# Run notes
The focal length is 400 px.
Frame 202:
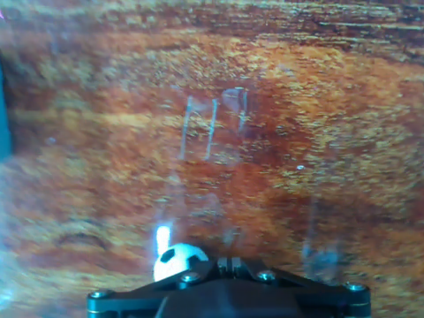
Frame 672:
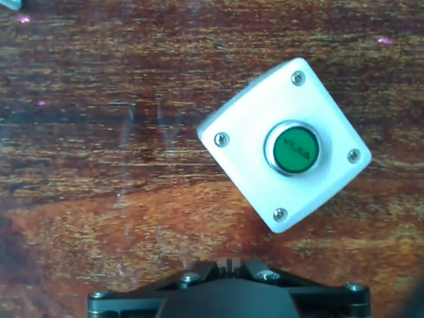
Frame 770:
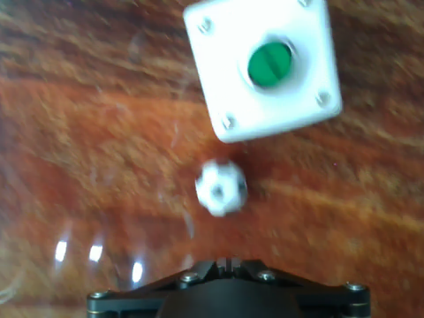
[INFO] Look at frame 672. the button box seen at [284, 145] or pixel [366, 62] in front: The button box seen at [284, 145]
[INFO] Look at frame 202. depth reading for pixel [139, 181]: 25.8 cm
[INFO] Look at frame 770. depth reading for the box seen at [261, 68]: 18.8 cm
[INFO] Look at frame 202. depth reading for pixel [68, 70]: 24.3 cm
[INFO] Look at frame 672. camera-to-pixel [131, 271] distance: 28.9 cm
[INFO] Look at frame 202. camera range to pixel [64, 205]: 26.9 cm
